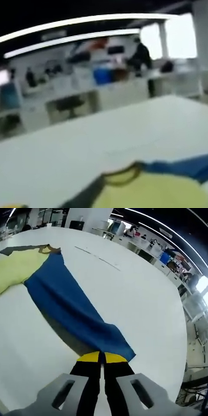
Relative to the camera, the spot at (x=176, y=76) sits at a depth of 273 cm.
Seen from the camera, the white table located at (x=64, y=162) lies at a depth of 69 cm.
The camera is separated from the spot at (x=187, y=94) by 247 cm.
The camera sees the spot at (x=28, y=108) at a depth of 236 cm.
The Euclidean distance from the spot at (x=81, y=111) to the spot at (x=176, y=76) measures 204 cm.
